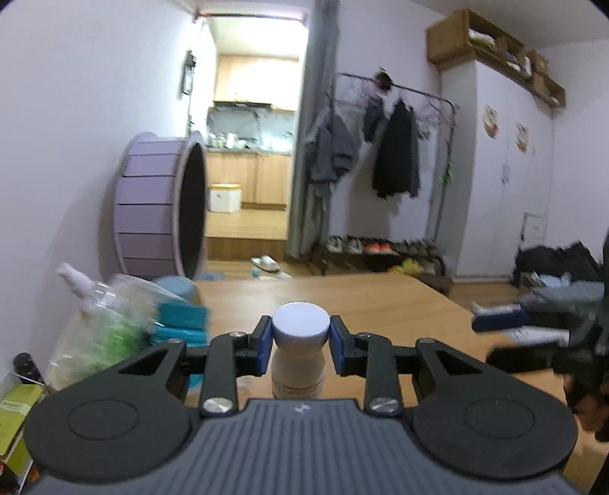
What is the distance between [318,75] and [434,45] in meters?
1.131

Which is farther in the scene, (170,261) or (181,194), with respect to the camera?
(181,194)

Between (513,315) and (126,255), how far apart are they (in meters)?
1.231

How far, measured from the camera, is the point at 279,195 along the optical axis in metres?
3.567

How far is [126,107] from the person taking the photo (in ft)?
3.502

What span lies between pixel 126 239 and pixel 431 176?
2255mm

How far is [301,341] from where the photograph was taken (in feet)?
0.429

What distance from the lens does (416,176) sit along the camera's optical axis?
68.89 inches

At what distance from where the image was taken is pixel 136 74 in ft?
3.476

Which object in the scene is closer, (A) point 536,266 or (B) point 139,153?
(B) point 139,153

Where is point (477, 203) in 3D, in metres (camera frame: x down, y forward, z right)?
(-0.397, 1.837, 1.338)

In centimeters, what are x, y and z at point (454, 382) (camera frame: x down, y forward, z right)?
(3.5, 6.5, 4.2)

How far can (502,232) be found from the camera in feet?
6.374

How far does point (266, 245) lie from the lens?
223.5 cm

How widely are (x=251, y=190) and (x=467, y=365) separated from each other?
11.917 ft

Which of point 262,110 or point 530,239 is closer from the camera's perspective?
point 530,239

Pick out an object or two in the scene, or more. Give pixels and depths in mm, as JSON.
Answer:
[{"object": "teal boxes", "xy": [182, 321], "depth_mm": 198}, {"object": "small white bottle", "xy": [298, 365], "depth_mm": 140}]

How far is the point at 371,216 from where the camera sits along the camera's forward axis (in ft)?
7.285
